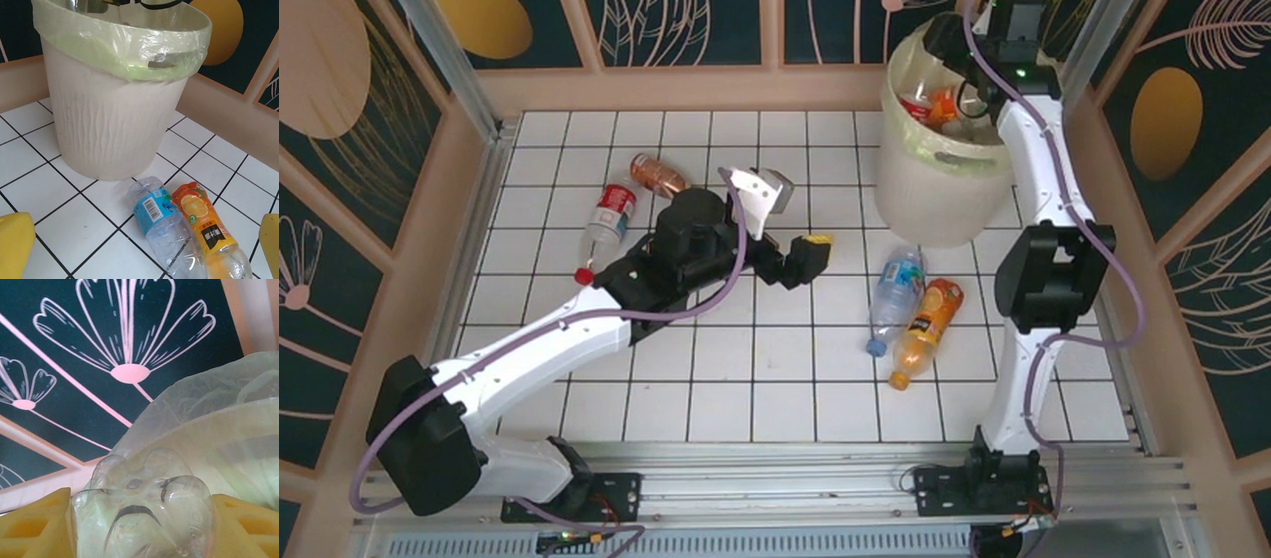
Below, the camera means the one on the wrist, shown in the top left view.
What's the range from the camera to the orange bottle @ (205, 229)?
About 35.7 cm.
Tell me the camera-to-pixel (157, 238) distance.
About 34.6 cm.
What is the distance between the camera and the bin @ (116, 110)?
About 32.1 cm.
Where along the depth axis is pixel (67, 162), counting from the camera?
About 46.1 cm.
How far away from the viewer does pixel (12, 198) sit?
About 39.6 cm.
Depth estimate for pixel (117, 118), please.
About 33.2 cm.
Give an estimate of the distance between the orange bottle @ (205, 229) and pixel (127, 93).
About 24.2 cm.
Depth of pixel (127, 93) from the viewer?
About 30.0 cm.
